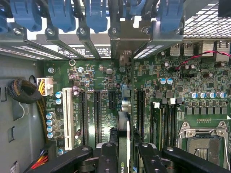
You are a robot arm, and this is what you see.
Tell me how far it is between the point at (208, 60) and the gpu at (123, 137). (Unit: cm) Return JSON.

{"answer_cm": 15.6}

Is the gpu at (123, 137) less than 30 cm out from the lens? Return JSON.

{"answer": true}

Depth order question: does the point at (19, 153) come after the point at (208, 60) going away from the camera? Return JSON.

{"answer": false}

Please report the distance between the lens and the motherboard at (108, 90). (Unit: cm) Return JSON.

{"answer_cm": 20.2}

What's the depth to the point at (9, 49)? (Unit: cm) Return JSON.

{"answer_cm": 11.1}

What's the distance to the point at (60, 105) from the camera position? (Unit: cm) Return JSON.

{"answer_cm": 19.8}

